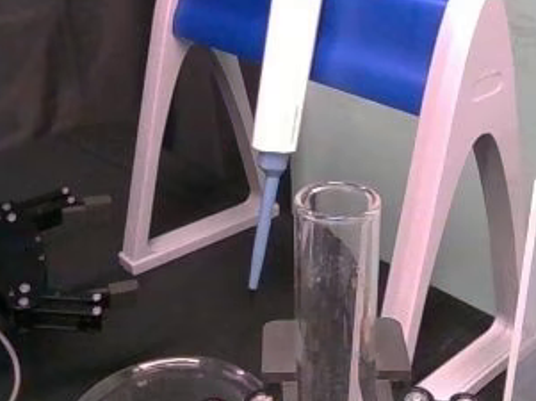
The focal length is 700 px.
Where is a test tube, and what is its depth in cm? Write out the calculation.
Location: (344, 287)
Edges: (298, 334), (373, 334)
Apparent size = 373 - 298 = 75 px
True size ≈ 1.5 cm
Distance from the camera = focal length × true size / apparent size = 700 × 1.5 / 75 = 14.0 cm
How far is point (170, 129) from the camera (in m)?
1.032
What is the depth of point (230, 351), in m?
0.530
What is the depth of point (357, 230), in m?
0.137
